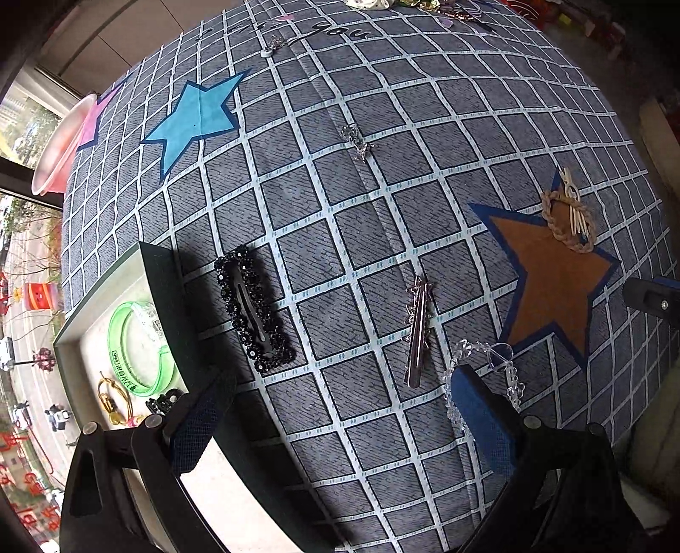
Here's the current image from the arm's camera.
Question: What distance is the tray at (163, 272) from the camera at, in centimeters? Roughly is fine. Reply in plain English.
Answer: The depth of the tray at (163, 272) is 15 cm.

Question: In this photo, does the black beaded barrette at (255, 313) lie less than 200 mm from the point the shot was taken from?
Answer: yep

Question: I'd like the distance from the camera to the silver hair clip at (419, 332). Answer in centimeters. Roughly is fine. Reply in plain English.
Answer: From the viewpoint of this photo, the silver hair clip at (419, 332) is 15 cm away.

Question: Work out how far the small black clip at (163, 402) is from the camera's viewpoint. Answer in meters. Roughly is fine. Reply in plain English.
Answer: In camera coordinates, the small black clip at (163, 402) has a depth of 0.15 m.

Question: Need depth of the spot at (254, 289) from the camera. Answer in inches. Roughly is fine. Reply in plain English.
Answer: The camera sees the spot at (254, 289) at a depth of 6 in.

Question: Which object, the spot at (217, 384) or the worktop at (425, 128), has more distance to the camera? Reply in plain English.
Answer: Depth comparison of the spot at (217, 384) and the worktop at (425, 128): the farther is the worktop at (425, 128).

